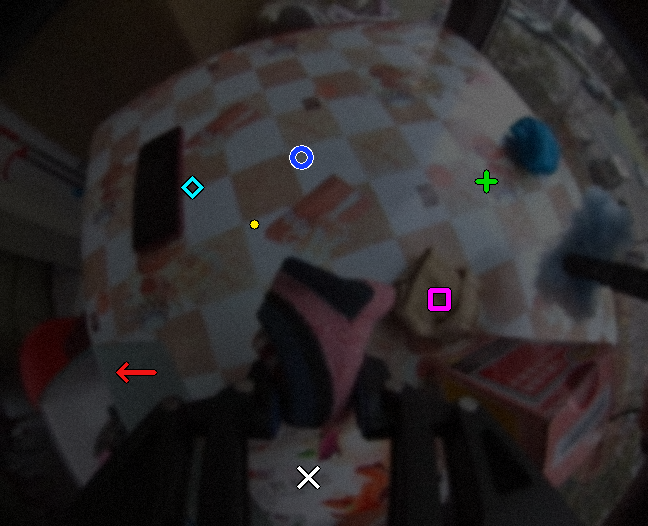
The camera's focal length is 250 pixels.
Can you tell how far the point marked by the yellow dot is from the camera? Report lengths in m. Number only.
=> 0.232
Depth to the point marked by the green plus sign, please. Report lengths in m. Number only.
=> 0.229
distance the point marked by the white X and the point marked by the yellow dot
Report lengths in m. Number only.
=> 0.224
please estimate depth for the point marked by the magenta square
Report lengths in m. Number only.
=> 0.185
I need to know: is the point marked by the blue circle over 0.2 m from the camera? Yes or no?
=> Yes
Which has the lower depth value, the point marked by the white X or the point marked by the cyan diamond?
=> point marked by the white X
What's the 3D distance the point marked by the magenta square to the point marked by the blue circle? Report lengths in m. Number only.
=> 0.193
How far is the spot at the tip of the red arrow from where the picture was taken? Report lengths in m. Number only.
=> 0.134
